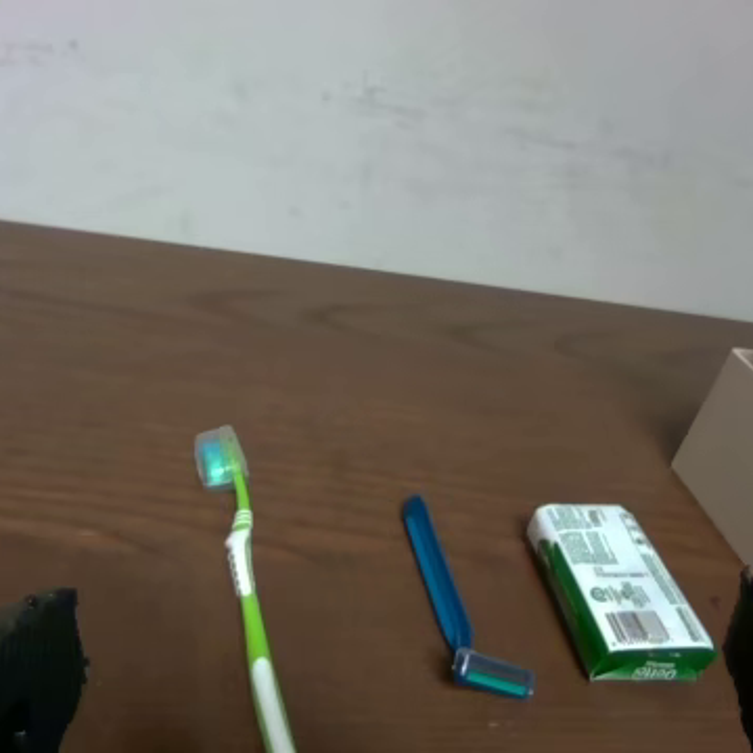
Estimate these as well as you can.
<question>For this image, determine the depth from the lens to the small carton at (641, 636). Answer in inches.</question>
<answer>approx. 11 in</answer>
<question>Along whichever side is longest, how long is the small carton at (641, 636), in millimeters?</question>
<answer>approx. 90 mm</answer>
